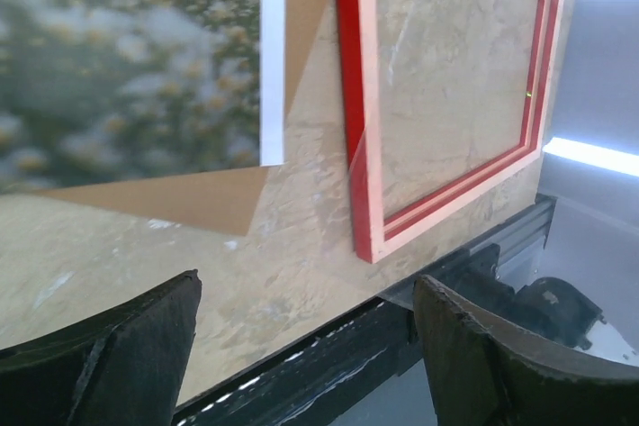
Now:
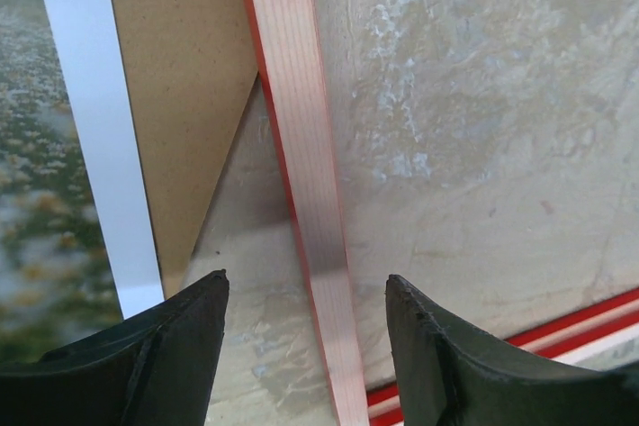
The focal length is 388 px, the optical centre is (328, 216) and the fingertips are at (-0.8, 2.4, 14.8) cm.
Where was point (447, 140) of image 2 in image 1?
[403, 40]
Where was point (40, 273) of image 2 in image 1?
[226, 84]
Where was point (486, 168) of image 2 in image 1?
[418, 62]
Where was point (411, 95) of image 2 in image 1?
[389, 10]
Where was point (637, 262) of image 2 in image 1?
[486, 142]
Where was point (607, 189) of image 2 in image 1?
[467, 87]
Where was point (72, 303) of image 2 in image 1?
[237, 111]
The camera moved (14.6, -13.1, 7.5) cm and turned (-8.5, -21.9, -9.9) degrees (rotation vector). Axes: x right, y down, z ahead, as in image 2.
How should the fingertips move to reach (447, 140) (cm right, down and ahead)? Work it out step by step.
Match in image 1: (403, 40)
Lens distortion: small
Corrected for the turn = (403, 40) rotated by (8.5, 21.9, 9.9) degrees = (642, -44)
Shift in x = 642 - 447 = 195 px
Pixels from centre = 642 - 328 = 314 px
Depth = (focal length * move right - pixels from centre * move ahead) / shift = (388 * 14.6 - 314 * 7.5) / 195 = (5664.8 - 2355) / 195 = 3309.8 / 195 = 17.0 cm
Right of the camera = (x - centre x) * depth / focal length = (447 - 328) * 17.0 / 388 = 5.2 cm
Down from the camera = (y - centre y) * depth / focal length = (140 - 216) * 17.0 / 388 = -3.3 cm
From the fingertips = (right, down, depth) - fingertips = (5.2, -3.3, 17.0) - (-0.8, 2.4, 14.8) = (6.0, -5.7, 2.2) cm
Would closing now pinch that exact spot? no
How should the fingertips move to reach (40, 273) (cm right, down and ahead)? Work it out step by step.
Match in image 1: (226, 84)
Lens distortion: small
Corrected for the turn = (226, 84) rotated by (8.5, 21.9, 9.9) degrees = (405, 15)
Shift in x = 405 - 40 = 365 px
Pixels from centre = 405 - 328 = 77 px
Depth = (focal length * move right - pixels from centre * move ahead) / shift = (388 * 14.6 - 77 * 7.5) / 365 = (5664.8 - 577.5) / 365 = 5087.3 / 365 = 13.9 cm
Right of the camera: about -10.5 cm
Down from the camera: about 2.0 cm
From the fingertips = (right, down, depth) - fingertips = (-10.5, 2.0, 13.9) - (-0.8, 2.4, 14.8) = (-9.7, -0.4, -0.9) cm
Would closing now pinch that exact spot? no
